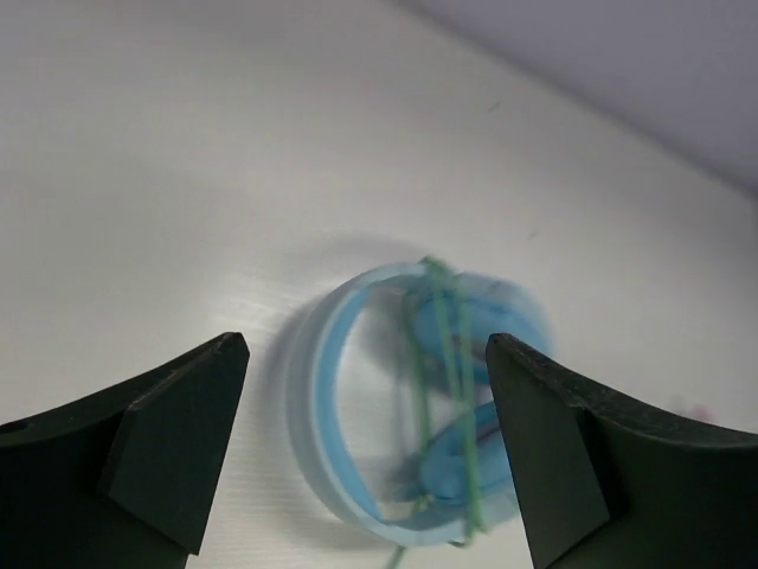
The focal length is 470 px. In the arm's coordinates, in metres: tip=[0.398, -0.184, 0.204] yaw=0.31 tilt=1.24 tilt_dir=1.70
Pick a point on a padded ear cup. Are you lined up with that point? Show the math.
Padded ear cup: at (499, 305)
Going straight down, the gripper lands at: (245, 393)
Error right in the picture ≈ 0.153 m
Error up in the picture ≈ 0.058 m
Picture right, in the arm's axes = (cos(yaw), sin(yaw)) = (cos(0.31), sin(0.31)) = (0.952, 0.305)
Picture up, in the arm's axes = (-sin(yaw), cos(yaw)) = (-0.305, 0.952)
Move = error right × picture right + error up × picture up = 0.153 × (0.952, 0.305) + 0.058 × (-0.305, 0.952) = (0.128, 0.102) m
Target = tip + move = (0.398, -0.184) + (0.128, 0.102) = (0.526, -0.082) m
Length of the move = √(0.128² + 0.102²) = 0.164 m
Lined up (within 0.02 m)? 0.164 ≥ 0.02, so no
